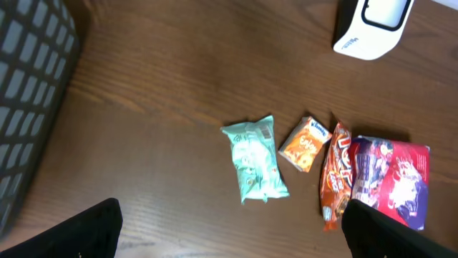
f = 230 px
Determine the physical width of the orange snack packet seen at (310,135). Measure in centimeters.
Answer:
4.8 cm.
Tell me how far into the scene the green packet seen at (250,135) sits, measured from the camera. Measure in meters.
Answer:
0.344 m.
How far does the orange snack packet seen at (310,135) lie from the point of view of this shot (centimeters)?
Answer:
35.3 cm.
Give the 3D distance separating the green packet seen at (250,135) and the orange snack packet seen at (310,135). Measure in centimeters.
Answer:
9.3 cm.
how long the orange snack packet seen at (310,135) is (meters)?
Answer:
0.074 m.
